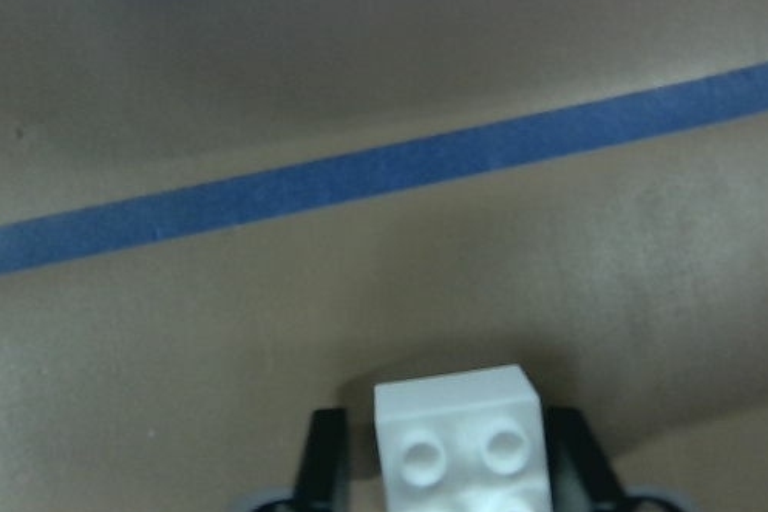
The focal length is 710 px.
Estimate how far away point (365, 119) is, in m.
0.156
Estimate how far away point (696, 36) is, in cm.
15.8
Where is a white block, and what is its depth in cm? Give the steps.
Position in the image: (461, 440)
Edge pixels: (383, 476), (544, 457)
Size in the image = sqrt((544 - 383)^2 + (476 - 457)^2) = 162 px
True size ≈ 3.2 cm
Depth = focal length * true size / size in the image = 710 * 3.2 / 162 = 14.0 cm
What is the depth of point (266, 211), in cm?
15.7
